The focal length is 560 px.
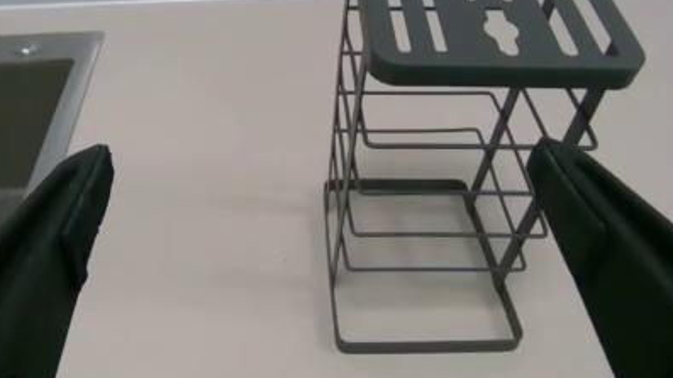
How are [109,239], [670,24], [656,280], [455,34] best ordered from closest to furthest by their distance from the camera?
[656,280] < [455,34] < [109,239] < [670,24]

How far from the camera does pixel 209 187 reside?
44.4 cm

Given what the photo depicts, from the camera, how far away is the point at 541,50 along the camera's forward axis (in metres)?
0.235

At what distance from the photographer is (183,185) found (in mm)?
443

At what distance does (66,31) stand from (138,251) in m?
0.367

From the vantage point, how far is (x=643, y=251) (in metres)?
0.099

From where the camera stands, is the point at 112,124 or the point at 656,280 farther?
the point at 112,124

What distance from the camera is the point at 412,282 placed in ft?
1.262

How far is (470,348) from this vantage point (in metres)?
0.350

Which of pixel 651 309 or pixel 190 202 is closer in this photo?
pixel 651 309

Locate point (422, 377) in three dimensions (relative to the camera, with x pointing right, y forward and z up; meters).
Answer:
(0.050, 0.337, -0.113)

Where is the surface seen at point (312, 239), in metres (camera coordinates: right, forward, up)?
(-0.019, 0.411, -0.038)

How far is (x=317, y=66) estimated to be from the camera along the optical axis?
1.935 feet

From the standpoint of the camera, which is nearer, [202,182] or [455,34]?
[455,34]

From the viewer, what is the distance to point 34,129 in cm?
59.7

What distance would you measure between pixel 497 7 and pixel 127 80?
409mm

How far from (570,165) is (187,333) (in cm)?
28.2

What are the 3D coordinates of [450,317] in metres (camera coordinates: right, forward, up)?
(0.072, 0.367, -0.084)

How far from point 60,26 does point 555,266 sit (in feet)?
1.924

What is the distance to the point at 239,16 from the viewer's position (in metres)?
0.666

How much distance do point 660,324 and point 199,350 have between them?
11.52 inches

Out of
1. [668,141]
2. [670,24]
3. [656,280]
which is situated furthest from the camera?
[670,24]
